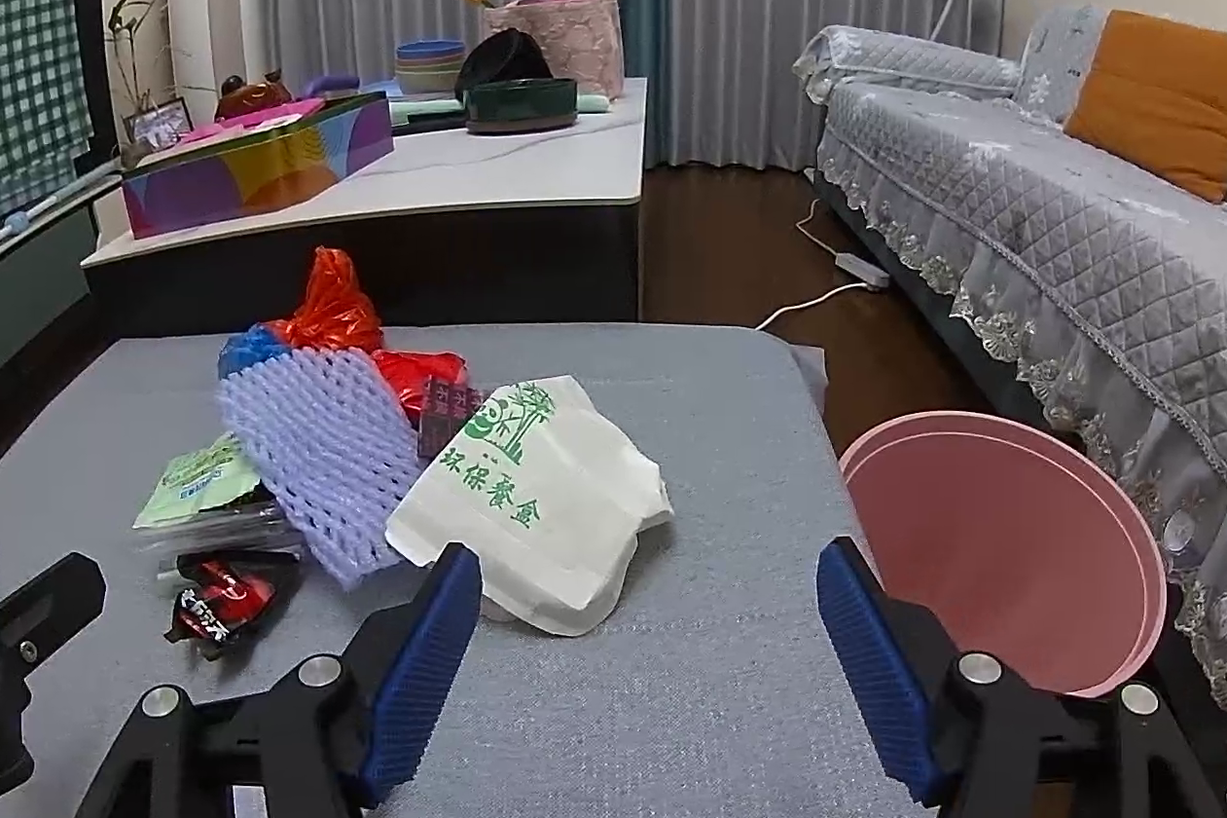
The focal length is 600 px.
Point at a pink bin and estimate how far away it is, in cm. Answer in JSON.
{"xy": [991, 523], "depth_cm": 43.4}
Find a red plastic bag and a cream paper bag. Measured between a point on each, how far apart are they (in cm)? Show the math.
Red plastic bag: at (337, 316), depth: about 36.5 cm
Cream paper bag: at (542, 488), depth: about 24.5 cm
Difference in the image plane: about 19.2 cm
Depth difference = 36.5 - 24.5 = 12.0 cm
Straight-line distance = sqrt(difference in the image plane^2 + depth difference^2) = sqrt(19.2^2 + 12.0^2) = 22.6 cm
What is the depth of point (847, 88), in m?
1.38
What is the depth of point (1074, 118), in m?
1.06
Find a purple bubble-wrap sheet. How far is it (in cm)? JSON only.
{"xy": [320, 427], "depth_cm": 26.5}
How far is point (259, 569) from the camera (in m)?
0.23
